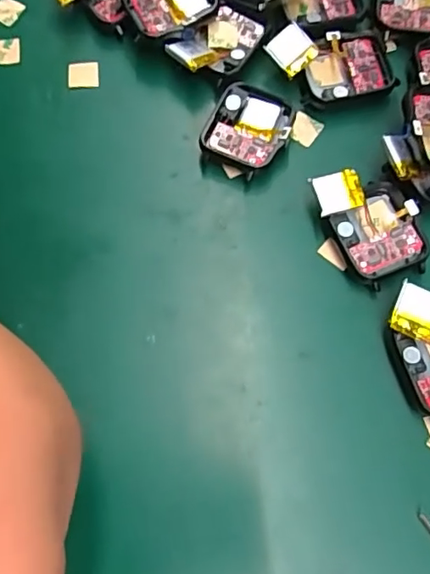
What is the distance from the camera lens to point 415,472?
21.5 centimetres

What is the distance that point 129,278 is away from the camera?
0.247 metres

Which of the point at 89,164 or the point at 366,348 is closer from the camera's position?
the point at 366,348

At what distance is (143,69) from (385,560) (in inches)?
10.13

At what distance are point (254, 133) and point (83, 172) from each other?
8.5cm

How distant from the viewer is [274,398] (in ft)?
0.744

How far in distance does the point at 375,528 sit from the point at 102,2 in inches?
11.36

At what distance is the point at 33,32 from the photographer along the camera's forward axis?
301 mm

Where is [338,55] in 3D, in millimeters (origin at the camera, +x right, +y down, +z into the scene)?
(62, -115, 282)

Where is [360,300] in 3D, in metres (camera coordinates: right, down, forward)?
(0.066, 0.006, 0.243)

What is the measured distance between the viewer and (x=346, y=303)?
0.793ft

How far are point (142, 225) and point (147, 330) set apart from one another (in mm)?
52

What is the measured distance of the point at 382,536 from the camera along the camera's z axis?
0.204 meters

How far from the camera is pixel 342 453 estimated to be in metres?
0.219

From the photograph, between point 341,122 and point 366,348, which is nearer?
point 366,348

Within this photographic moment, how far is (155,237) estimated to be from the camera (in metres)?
0.255

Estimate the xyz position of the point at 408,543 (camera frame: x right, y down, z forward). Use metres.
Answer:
(0.076, 0.101, 0.203)

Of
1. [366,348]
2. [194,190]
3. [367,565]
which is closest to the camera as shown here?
[367,565]

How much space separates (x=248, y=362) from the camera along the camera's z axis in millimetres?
232

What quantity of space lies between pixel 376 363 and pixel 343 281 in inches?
1.57

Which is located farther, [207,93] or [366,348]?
[207,93]

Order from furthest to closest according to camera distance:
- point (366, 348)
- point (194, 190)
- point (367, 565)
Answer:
1. point (194, 190)
2. point (366, 348)
3. point (367, 565)
